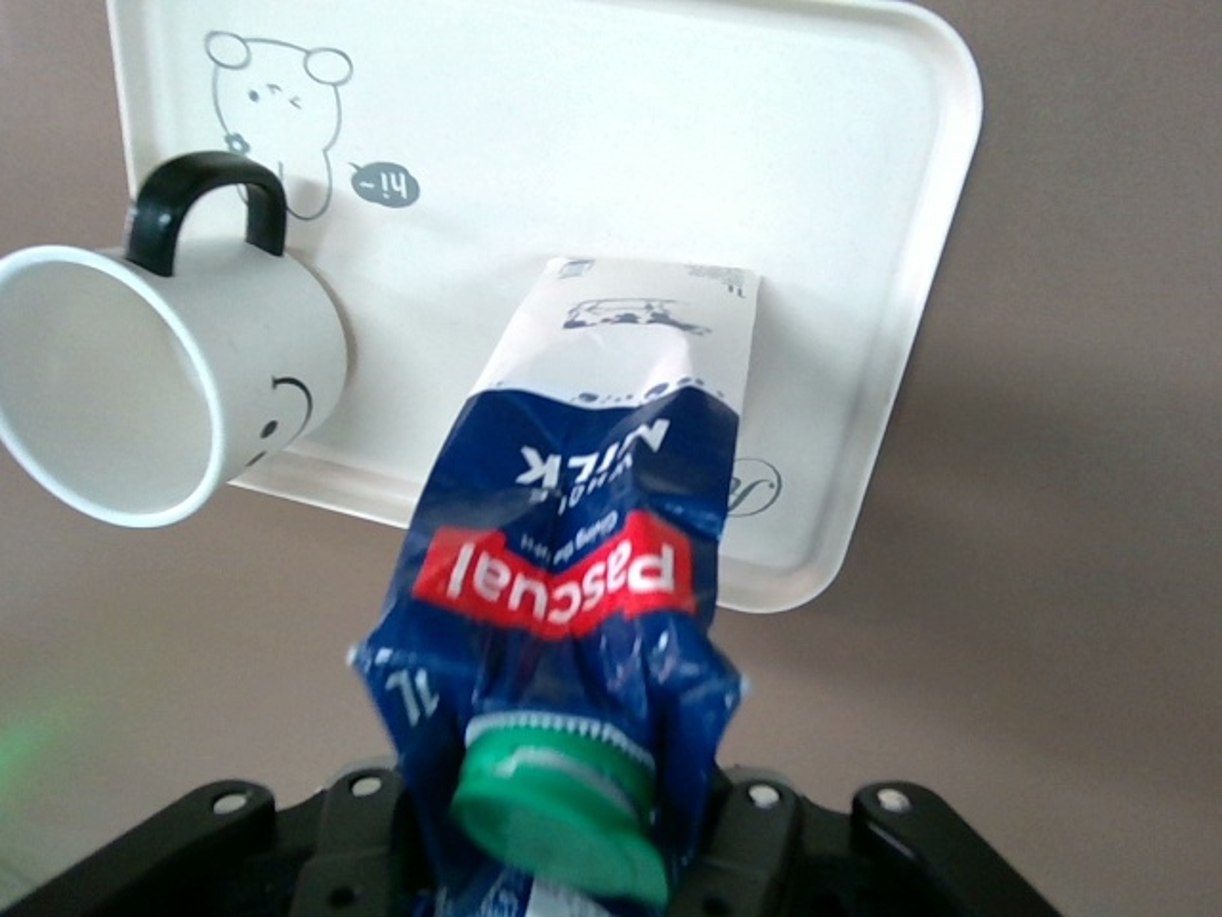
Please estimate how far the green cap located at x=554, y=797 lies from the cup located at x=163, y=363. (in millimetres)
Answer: ~263 millimetres
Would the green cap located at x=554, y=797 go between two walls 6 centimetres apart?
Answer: yep
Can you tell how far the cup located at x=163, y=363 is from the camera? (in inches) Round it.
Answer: ~11 inches
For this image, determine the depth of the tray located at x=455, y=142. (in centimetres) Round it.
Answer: ~27 centimetres
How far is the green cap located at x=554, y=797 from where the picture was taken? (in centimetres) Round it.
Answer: ~10 centimetres
